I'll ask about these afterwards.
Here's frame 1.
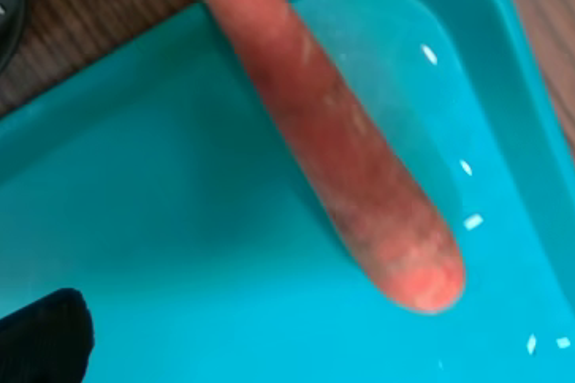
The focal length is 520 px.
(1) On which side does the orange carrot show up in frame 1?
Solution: Right
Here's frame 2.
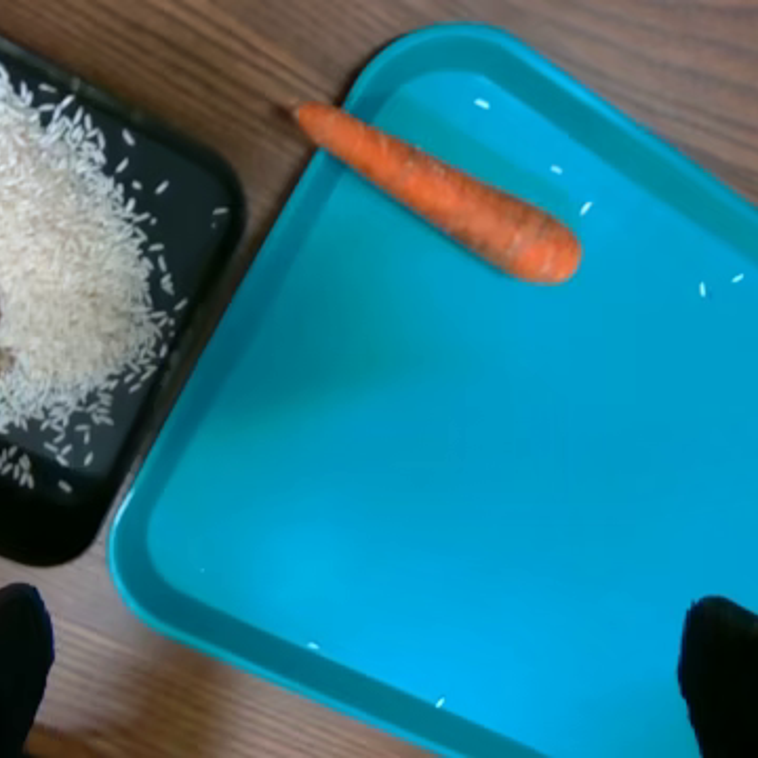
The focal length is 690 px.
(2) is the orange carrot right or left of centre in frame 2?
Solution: Right
